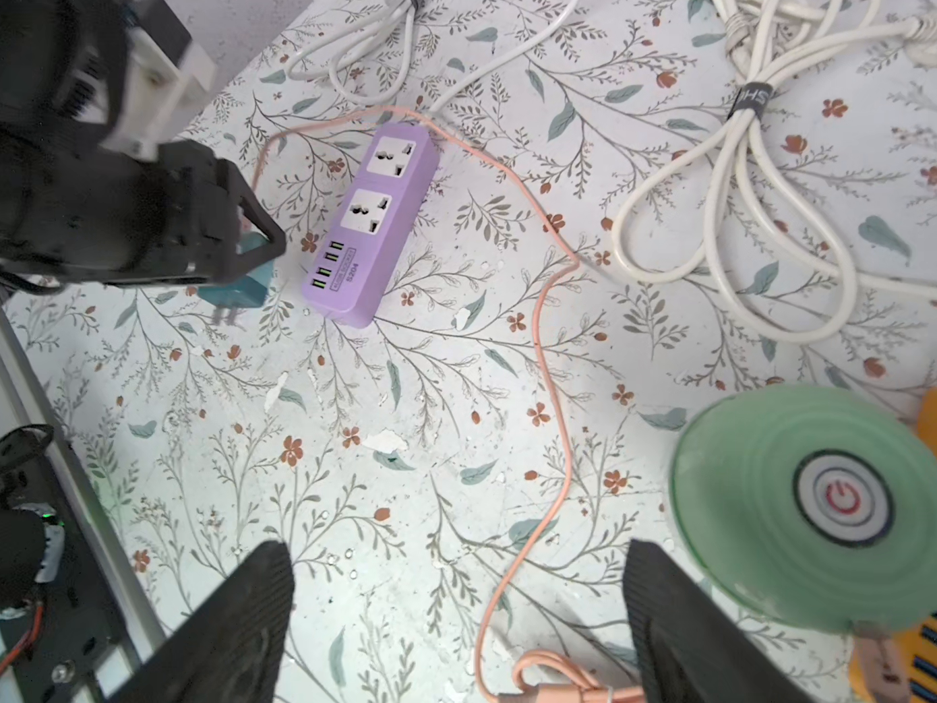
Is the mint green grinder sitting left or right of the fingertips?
I'm going with right.
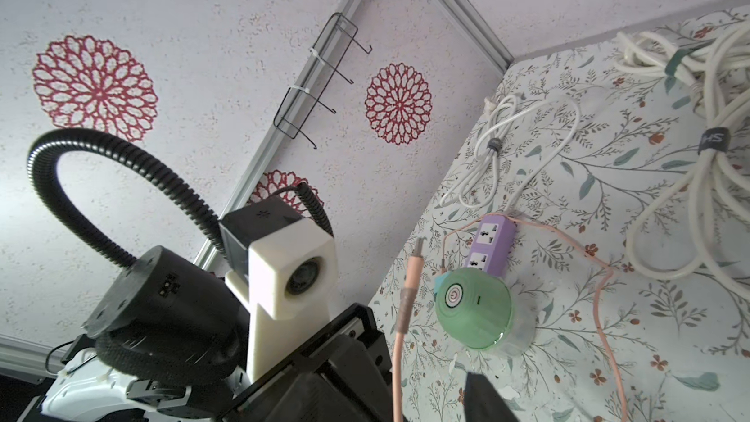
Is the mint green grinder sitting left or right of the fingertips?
I'm going with right.
